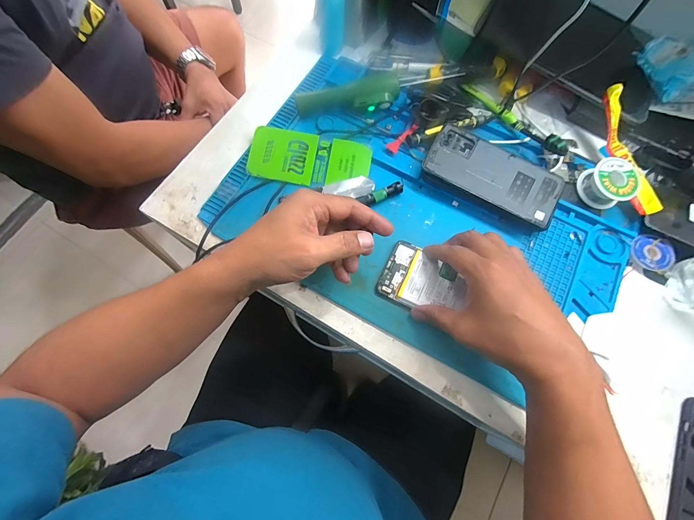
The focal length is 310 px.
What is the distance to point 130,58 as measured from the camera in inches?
20.10

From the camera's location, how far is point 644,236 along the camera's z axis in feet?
1.24

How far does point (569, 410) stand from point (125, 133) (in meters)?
0.59

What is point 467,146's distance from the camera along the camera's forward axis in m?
0.38

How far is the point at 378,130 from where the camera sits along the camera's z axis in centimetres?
42.0

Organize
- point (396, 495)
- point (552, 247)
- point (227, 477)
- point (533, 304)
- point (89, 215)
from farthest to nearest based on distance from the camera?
point (89, 215), point (396, 495), point (552, 247), point (227, 477), point (533, 304)

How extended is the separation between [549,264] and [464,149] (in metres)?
0.17

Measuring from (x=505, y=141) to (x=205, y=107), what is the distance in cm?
51.4

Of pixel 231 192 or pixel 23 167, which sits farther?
pixel 23 167

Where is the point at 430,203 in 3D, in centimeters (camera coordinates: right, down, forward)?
(10.5, -7.1, 39.4)

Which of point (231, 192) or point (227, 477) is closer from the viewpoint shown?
point (227, 477)

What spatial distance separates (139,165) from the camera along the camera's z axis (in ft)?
1.59

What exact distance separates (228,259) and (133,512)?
196 millimetres

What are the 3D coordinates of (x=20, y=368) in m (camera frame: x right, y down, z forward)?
(-0.293, 0.098, 0.280)

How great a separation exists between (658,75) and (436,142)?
29.6cm

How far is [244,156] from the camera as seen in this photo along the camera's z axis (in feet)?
1.34

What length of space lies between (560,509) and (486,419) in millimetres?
89

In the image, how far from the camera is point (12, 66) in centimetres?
34.0

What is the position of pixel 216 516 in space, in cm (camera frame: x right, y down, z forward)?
(-10.4, 20.4, 24.8)

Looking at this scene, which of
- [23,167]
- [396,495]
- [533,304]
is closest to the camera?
[533,304]

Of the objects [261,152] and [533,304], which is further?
[261,152]

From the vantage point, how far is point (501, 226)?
38.8 cm

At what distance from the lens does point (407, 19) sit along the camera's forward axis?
0.45 meters
